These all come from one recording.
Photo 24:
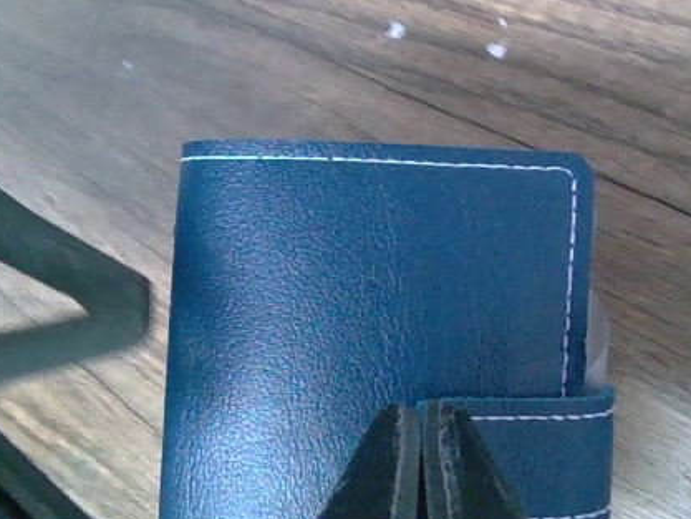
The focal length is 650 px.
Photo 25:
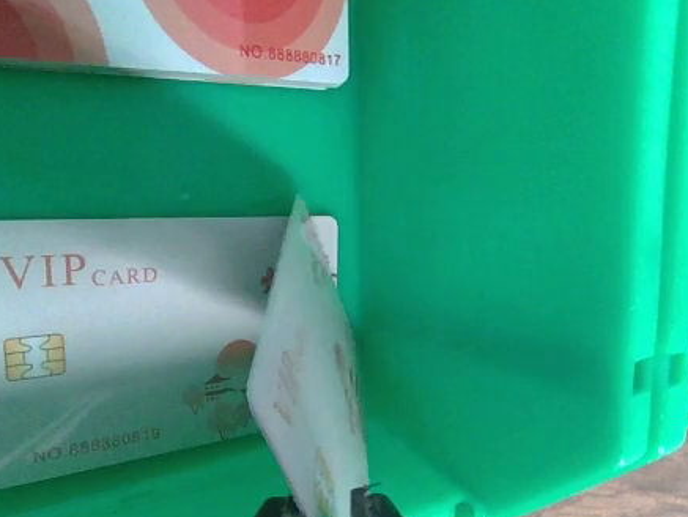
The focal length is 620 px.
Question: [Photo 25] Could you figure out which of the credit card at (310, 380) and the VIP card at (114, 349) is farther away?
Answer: VIP card

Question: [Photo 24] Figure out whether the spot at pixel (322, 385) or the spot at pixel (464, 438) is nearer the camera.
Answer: spot at pixel (464, 438)

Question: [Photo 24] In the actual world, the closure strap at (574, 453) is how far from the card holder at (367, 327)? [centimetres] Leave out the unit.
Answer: 4.0

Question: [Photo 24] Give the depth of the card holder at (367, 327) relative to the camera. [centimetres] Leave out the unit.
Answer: 10.5

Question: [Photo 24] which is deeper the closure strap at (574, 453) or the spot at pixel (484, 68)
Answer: spot at pixel (484, 68)

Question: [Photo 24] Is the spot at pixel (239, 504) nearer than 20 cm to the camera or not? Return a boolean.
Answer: true

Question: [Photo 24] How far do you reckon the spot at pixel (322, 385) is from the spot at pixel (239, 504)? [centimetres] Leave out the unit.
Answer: 2.4

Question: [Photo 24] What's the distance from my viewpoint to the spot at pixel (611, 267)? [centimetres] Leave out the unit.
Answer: 15.8

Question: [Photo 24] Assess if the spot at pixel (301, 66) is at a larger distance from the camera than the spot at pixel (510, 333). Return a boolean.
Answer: true

